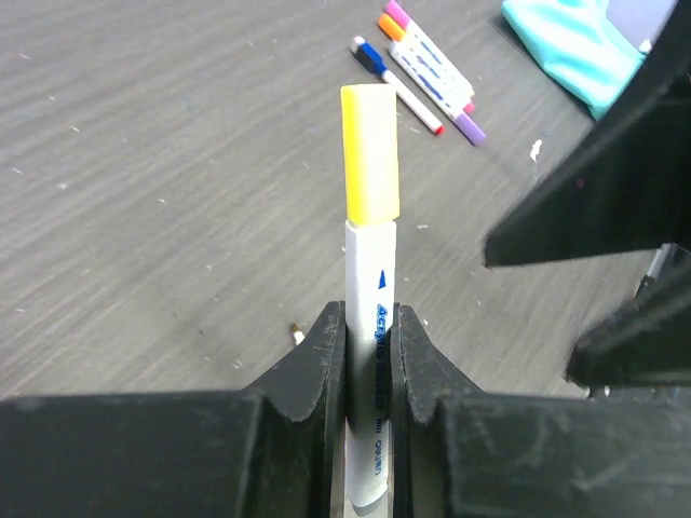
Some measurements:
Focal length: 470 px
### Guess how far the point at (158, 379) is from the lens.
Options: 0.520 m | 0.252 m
0.252 m

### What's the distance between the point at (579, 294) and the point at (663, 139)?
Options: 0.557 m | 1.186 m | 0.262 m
0.262 m

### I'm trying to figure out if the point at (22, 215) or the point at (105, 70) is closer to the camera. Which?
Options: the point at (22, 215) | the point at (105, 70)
the point at (22, 215)

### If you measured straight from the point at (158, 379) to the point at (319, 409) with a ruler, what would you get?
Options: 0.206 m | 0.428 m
0.206 m

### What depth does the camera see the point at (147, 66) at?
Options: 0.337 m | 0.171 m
0.337 m

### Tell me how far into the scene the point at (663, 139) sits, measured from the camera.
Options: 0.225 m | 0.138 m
0.138 m

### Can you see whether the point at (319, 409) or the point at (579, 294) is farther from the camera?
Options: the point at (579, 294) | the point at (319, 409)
the point at (579, 294)

